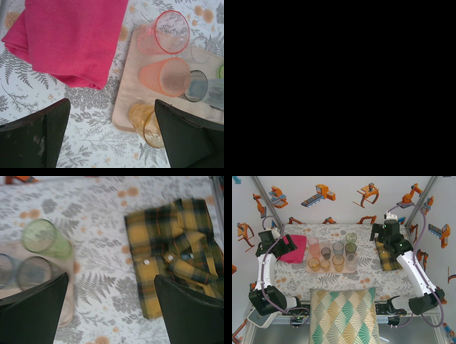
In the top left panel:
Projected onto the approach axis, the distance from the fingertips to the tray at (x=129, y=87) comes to 5.3 in.
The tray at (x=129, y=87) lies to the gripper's right.
